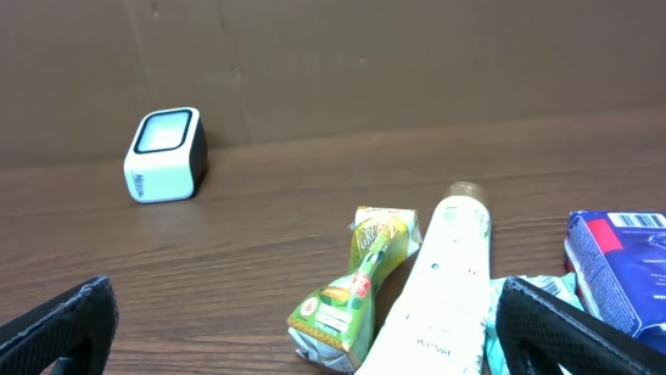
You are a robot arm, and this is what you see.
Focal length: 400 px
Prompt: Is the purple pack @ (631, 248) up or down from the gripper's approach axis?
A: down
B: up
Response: A

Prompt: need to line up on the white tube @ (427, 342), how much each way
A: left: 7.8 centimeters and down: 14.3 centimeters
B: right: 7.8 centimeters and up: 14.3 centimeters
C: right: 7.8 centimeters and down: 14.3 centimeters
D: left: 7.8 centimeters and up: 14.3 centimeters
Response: C

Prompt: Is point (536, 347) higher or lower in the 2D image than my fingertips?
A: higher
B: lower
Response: B

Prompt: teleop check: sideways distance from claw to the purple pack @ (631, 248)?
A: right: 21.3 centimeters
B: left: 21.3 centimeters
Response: A

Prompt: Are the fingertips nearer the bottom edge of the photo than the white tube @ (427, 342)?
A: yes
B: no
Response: B

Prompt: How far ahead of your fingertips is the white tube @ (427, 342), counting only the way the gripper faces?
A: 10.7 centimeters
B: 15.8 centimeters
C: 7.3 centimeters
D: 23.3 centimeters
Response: A

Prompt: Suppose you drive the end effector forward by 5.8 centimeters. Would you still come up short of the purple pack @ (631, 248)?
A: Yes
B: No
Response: A

